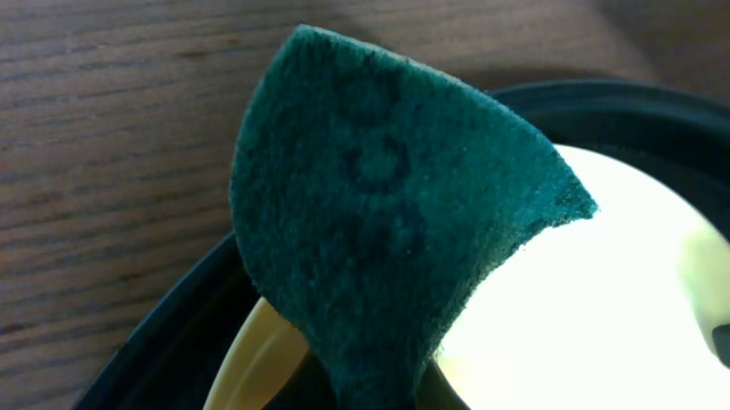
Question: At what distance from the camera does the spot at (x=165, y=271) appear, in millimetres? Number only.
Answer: 104

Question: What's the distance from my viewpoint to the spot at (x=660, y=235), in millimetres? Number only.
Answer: 124

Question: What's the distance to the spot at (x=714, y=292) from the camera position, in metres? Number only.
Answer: 0.124

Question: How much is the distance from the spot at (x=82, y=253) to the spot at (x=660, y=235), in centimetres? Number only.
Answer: 17.8

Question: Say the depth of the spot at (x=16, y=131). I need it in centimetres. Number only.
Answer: 9.9

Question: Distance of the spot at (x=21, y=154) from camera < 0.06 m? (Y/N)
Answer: N

